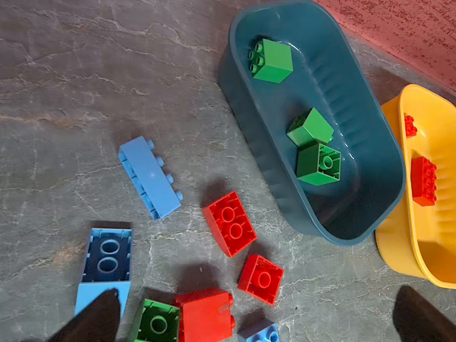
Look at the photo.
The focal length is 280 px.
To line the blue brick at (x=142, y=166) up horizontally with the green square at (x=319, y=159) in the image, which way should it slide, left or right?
right
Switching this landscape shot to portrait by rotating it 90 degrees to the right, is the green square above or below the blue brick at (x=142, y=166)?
below
